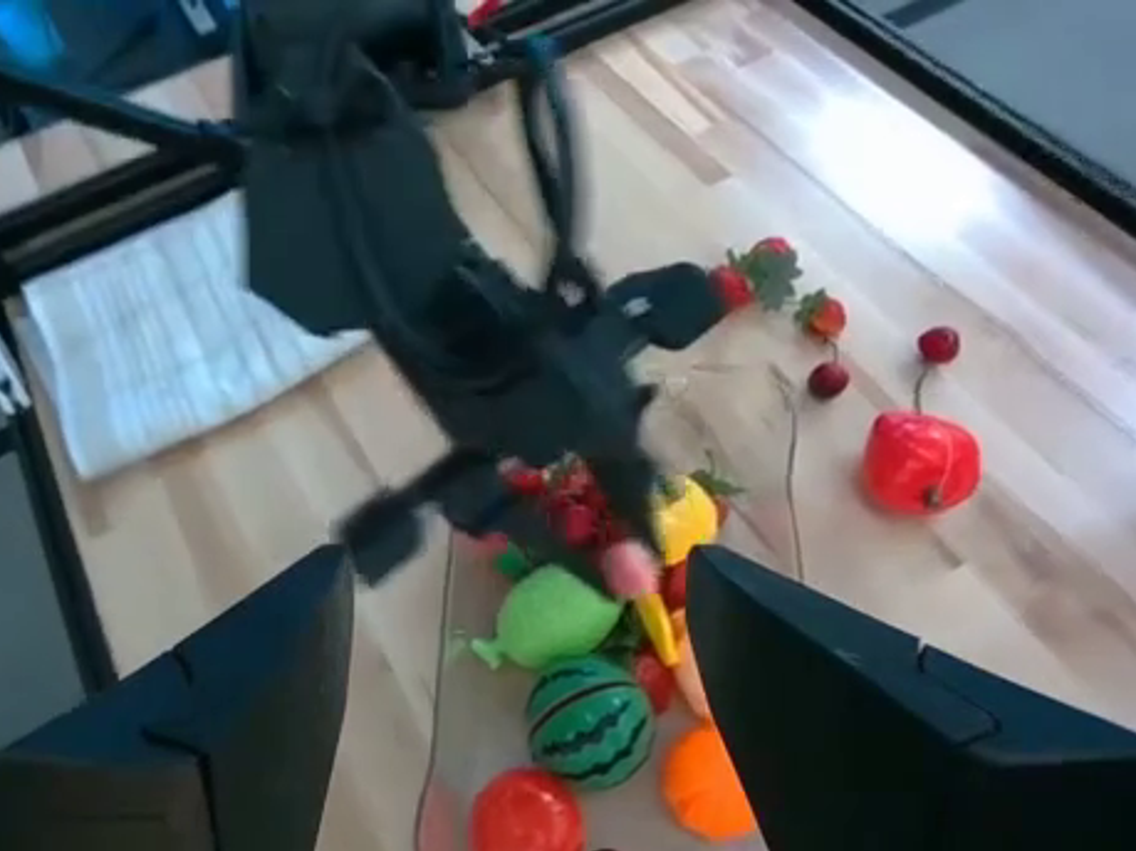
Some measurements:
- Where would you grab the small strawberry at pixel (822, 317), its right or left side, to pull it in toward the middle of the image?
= left
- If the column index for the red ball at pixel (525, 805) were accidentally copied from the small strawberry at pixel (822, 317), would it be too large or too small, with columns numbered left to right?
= too large
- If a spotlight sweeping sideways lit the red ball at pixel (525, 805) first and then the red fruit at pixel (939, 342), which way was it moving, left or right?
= right
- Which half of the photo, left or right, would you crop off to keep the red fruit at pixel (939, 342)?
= left
